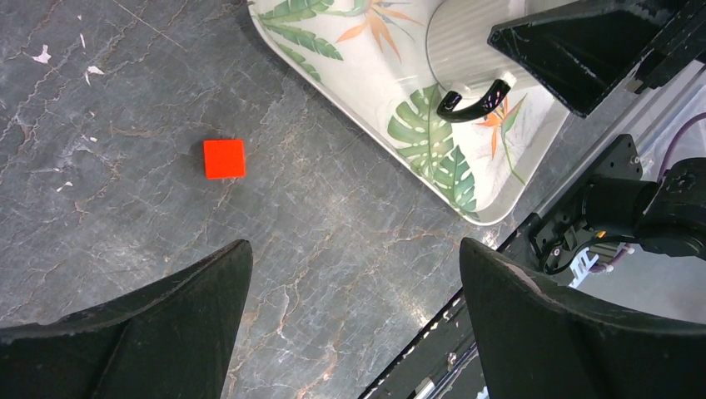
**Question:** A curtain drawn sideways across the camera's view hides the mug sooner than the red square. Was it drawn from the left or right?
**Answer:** right

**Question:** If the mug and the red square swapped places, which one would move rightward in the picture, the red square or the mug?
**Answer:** the red square

